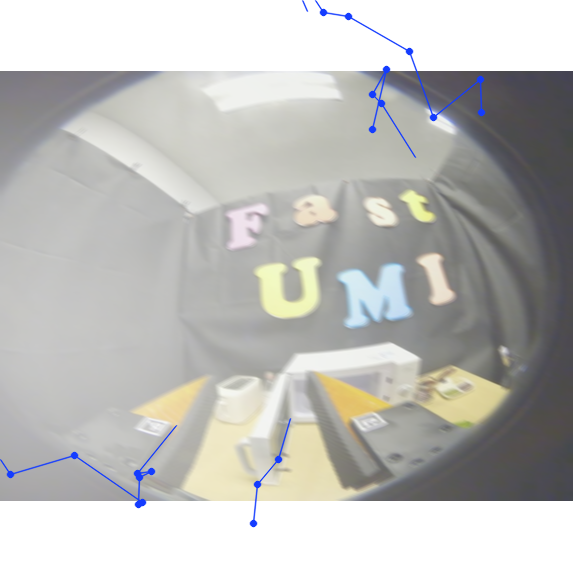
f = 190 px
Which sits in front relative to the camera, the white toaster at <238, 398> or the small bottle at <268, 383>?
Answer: the white toaster
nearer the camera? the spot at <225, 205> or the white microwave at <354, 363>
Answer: the white microwave at <354, 363>
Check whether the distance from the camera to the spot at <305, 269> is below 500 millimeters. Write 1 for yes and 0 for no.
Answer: 0
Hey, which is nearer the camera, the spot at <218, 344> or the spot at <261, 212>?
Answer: the spot at <218, 344>
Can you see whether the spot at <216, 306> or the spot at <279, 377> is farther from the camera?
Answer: the spot at <216, 306>
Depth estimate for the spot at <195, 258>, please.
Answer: 1108 millimeters
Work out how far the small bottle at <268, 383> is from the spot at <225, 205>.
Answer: 1370 millimeters
